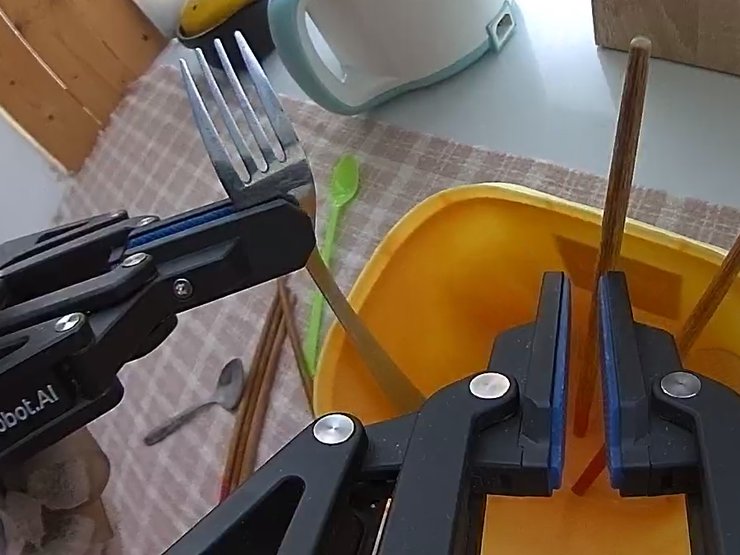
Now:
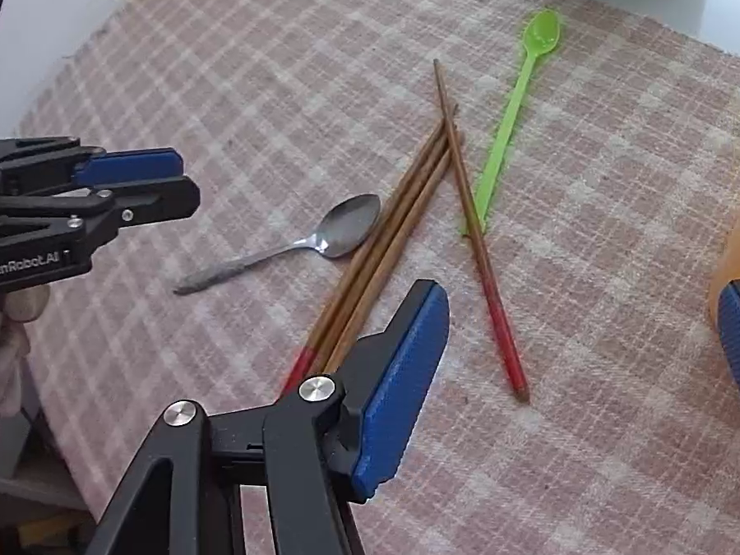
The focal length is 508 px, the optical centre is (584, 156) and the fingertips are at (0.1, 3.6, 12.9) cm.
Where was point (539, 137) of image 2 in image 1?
[346, 288]
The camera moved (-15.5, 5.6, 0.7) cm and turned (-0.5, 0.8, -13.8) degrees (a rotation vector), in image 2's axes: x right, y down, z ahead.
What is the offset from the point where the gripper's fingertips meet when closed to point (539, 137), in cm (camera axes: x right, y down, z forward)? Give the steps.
Match in image 1: (346, 288)
Lens distortion: too large to triangulate
Estimated depth ≈ 30.1 cm
Right of the camera = (x - centre x) · depth / focal length = (539 - 584) · 30.1 / 508 = -2.7 cm
Down from the camera = (y - centre y) · depth / focal length = (137 - 156) · 30.1 / 508 = -1.1 cm
From the fingertips = (right, down, depth) - fingertips = (-2.7, -1.1, 30.1) - (0.1, 3.6, 12.9) = (-2.8, -4.7, 17.2) cm
Between the fingers? no
